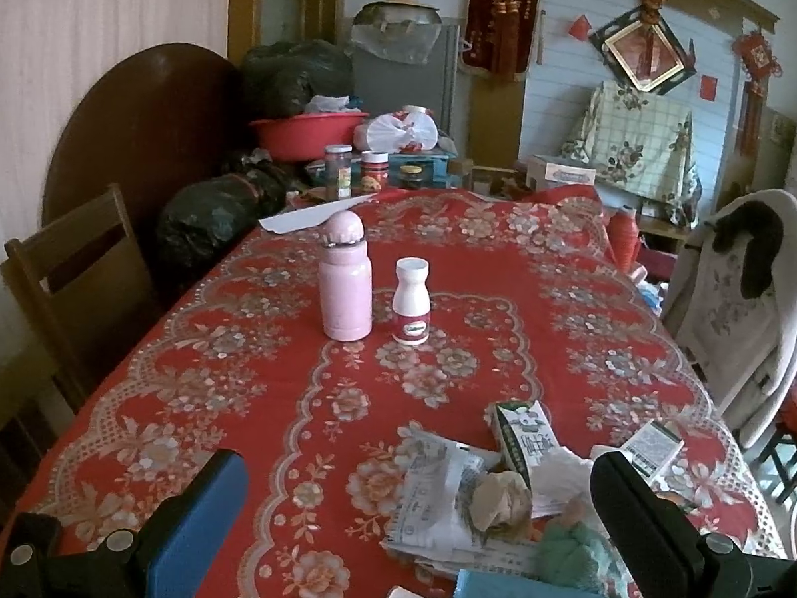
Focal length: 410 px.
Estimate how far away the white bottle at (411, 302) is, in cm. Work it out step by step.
Physical size ≈ 11.4 cm
Opposite edges: (411, 257), (411, 345)
Apparent size = 345 − 257 = 88 px
Depth = focal length × physical size ÷ apparent size = 410 × 11.4 ÷ 88 = 53.1 cm
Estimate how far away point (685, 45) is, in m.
1.93
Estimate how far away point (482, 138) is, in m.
2.57
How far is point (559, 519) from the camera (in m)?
0.27
